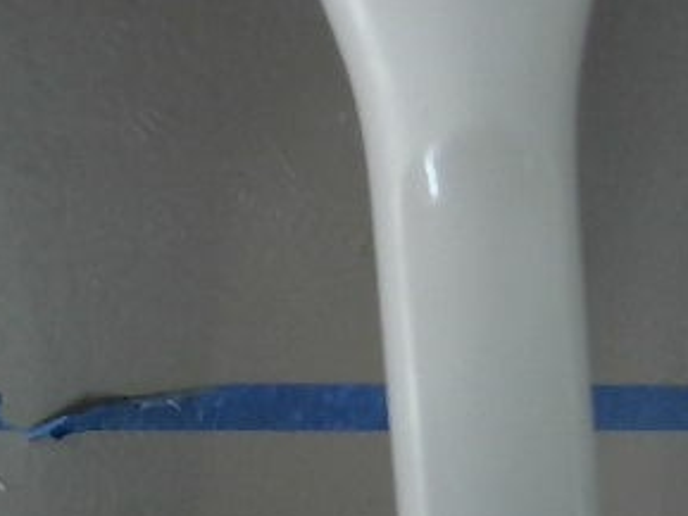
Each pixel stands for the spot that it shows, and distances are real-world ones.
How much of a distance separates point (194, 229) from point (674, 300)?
3.38 inches

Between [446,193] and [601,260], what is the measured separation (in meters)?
0.075

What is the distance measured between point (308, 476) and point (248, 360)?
27mm

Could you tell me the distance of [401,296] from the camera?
0.129 metres

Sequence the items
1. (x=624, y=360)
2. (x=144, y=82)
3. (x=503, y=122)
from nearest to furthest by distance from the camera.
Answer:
(x=503, y=122) → (x=144, y=82) → (x=624, y=360)

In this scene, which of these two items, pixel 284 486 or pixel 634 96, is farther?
pixel 284 486

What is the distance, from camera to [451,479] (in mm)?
128

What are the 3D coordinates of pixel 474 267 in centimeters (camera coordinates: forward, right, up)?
(12.6, 1.5, -0.1)

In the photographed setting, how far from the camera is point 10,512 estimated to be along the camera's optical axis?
0.206m

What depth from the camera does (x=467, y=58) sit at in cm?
12.4

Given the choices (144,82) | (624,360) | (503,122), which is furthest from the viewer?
(624,360)

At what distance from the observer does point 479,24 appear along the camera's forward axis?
12.3 cm

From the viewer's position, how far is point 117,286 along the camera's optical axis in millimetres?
190

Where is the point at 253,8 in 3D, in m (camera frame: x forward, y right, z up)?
(0.175, -0.014, 0.038)

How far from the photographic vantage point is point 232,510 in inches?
8.19

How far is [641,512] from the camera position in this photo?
0.213m

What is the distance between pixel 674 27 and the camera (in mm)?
179

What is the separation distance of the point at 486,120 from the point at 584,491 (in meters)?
0.046

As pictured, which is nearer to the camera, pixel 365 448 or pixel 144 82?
pixel 144 82

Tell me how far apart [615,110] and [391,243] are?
0.070m

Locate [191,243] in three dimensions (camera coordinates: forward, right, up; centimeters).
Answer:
(18.8, -2.6, 0.2)

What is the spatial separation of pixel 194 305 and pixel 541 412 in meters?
0.082

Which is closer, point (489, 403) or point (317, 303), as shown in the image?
point (489, 403)
